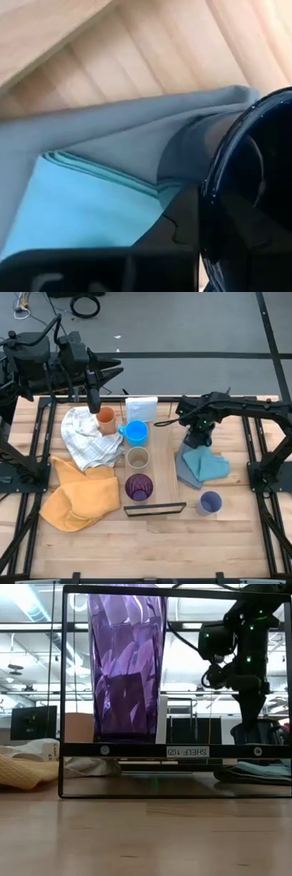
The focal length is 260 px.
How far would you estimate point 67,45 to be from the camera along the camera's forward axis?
184 mm

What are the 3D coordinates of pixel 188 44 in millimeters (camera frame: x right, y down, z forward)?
(30, -71, 182)

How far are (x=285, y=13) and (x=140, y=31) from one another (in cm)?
10.4

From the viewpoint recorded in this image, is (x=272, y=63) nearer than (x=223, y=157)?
No

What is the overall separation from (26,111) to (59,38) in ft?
0.24

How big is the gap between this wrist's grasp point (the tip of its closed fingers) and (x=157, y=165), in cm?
8.6

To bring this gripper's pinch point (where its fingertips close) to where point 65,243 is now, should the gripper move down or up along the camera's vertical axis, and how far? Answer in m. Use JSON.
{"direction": "down", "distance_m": 0.051}

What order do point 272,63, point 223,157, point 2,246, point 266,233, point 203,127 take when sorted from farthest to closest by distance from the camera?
point 2,246 → point 272,63 → point 203,127 → point 223,157 → point 266,233

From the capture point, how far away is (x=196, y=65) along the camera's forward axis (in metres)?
0.18

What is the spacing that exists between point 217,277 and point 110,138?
12.1 centimetres

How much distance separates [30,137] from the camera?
0.19 metres

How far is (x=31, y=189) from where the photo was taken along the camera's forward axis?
186mm

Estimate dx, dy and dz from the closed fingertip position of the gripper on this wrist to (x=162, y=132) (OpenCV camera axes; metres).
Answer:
(-0.015, -0.028, 0.078)

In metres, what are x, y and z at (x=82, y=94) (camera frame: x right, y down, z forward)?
(-0.043, -0.036, 0.191)

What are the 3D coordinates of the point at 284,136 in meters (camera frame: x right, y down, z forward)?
(0.081, -0.006, 0.145)

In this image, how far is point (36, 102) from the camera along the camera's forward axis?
0.19 meters

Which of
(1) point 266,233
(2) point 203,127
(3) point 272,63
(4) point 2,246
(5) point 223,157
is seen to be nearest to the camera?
(1) point 266,233

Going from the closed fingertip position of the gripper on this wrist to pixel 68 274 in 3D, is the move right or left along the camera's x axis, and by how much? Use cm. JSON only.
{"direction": "left", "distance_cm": 3.7}

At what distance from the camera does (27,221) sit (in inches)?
7.71

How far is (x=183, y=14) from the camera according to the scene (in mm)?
178

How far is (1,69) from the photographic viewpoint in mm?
144

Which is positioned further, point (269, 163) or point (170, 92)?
point (170, 92)

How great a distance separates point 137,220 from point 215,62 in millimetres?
127

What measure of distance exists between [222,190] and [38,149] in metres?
0.14

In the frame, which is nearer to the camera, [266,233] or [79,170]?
[266,233]

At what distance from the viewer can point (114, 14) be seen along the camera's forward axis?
0.587 feet

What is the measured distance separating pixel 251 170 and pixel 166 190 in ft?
0.20
